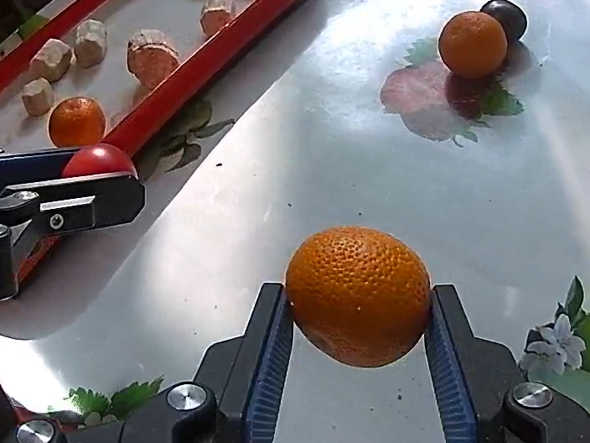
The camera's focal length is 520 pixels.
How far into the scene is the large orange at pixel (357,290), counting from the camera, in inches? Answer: I'd estimate 4.0 in.
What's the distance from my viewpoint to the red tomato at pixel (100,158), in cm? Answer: Close to 17.7 cm.
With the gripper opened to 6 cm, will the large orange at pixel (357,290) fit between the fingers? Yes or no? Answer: yes
